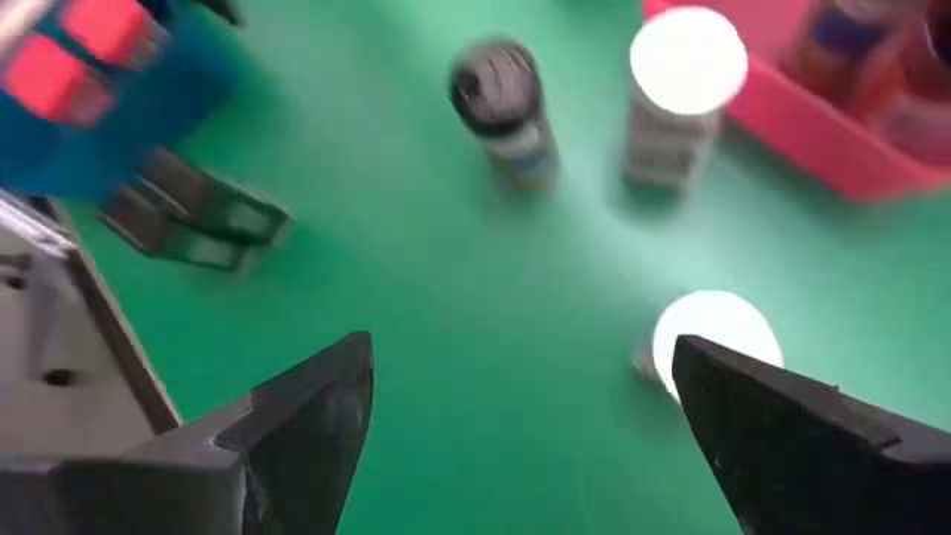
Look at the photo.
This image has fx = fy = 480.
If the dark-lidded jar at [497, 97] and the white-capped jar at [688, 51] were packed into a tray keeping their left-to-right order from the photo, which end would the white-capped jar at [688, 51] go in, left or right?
Right

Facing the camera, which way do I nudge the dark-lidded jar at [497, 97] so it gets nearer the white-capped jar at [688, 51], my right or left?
Left

